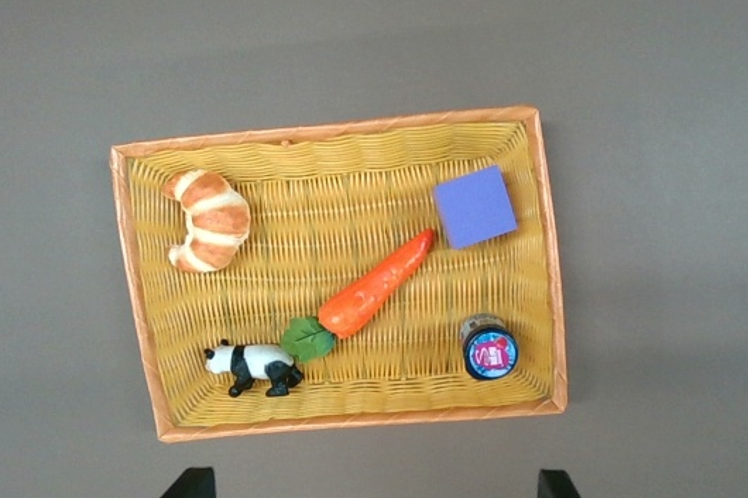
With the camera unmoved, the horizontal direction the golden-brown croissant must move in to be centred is right.
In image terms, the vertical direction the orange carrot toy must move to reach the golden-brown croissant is up.
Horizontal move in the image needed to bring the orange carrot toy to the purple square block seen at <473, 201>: right.
